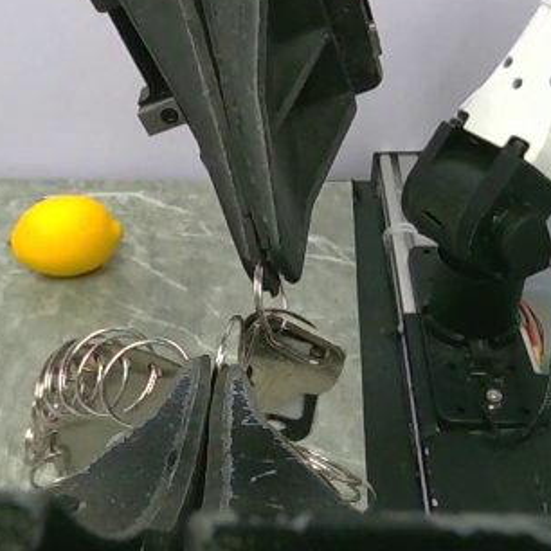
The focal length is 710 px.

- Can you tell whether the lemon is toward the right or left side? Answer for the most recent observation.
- left
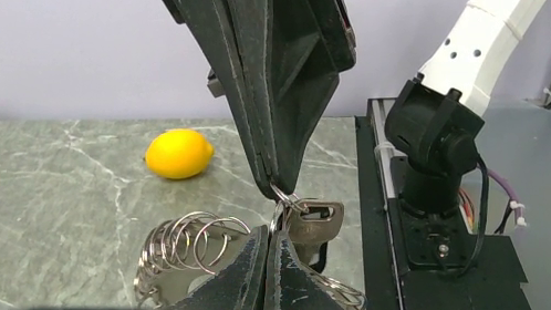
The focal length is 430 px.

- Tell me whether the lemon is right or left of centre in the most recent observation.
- left
